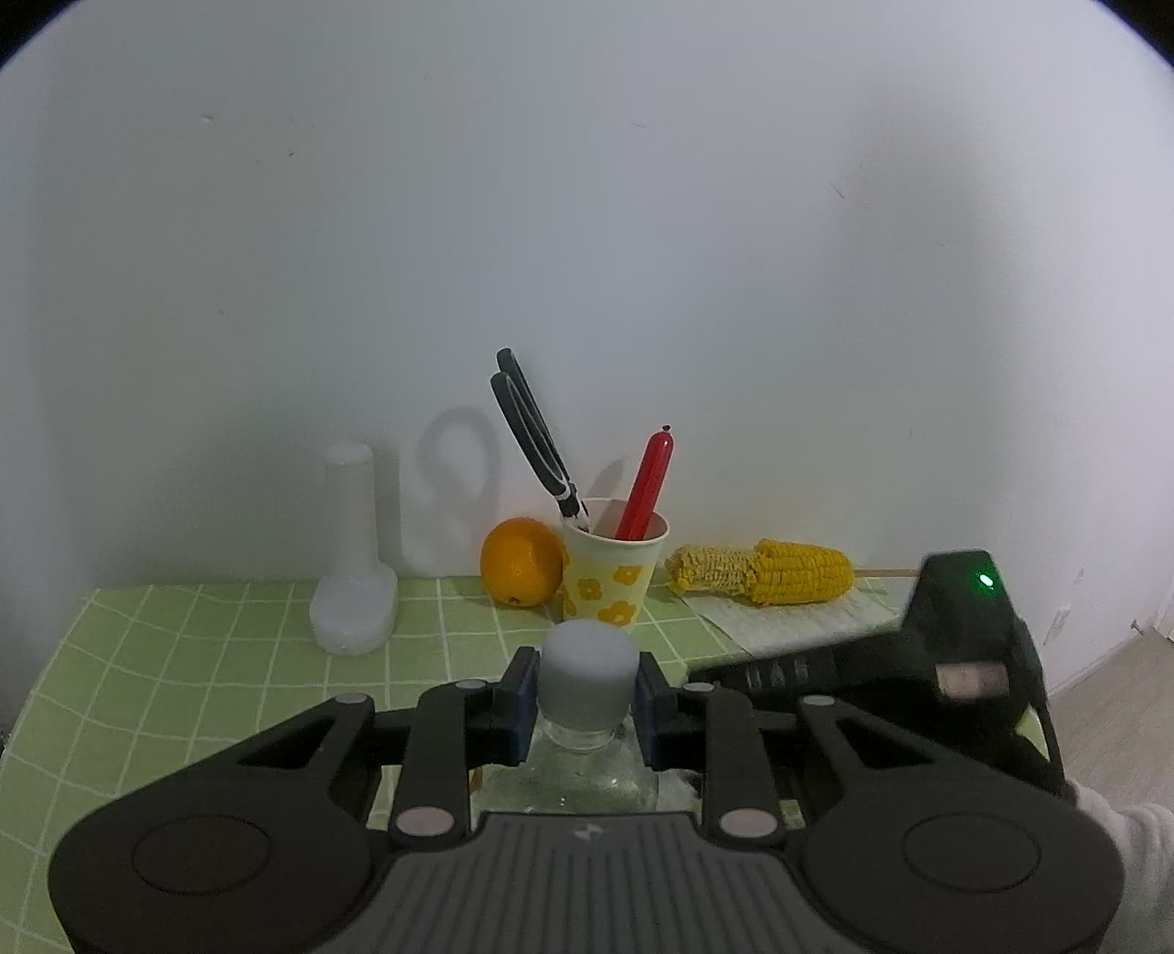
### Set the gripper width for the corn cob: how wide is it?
5.1 cm

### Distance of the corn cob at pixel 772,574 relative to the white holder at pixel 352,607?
30.6 cm

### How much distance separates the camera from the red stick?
36.8 cm

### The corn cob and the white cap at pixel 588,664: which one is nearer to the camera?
The white cap

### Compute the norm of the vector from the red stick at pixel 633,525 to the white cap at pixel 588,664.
24.6 cm

